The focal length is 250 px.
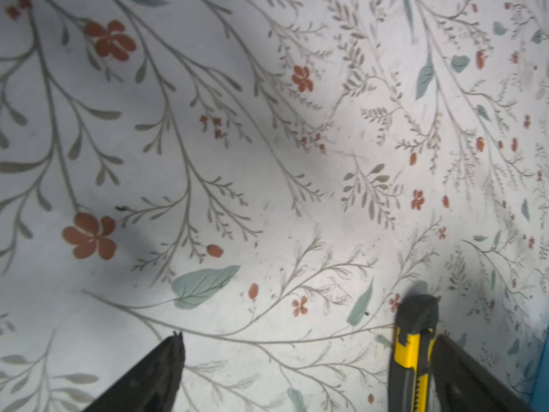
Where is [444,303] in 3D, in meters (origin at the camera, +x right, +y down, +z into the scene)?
(0.158, 0.085, 0.218)

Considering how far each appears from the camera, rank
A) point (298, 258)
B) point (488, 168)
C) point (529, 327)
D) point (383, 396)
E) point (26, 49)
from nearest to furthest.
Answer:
point (26, 49) < point (298, 258) < point (383, 396) < point (488, 168) < point (529, 327)

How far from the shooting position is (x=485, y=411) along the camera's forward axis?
0.197 ft

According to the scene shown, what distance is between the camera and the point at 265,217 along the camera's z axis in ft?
0.475

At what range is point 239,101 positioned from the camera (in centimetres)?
13.5

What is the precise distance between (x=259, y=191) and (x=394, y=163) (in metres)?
0.109

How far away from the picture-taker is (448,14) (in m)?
0.197

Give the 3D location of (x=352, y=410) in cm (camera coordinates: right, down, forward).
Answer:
(5.7, 13.9, 18.0)

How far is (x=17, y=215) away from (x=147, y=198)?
0.041 meters

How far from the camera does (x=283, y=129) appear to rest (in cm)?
14.6

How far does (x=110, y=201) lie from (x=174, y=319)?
59mm

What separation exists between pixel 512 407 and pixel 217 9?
176 mm

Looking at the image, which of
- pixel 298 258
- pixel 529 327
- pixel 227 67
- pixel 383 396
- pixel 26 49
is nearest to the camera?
pixel 26 49

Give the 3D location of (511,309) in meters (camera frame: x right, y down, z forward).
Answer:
(0.288, 0.118, 0.274)

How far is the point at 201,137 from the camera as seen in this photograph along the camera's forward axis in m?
0.129

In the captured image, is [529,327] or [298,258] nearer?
[298,258]

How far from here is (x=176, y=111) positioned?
0.125m

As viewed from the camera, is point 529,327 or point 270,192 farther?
point 529,327

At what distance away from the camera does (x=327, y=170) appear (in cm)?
15.9

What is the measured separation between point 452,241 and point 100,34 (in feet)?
0.902

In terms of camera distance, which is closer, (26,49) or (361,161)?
(26,49)

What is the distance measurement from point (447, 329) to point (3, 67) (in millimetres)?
324

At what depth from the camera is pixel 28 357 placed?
0.363ft
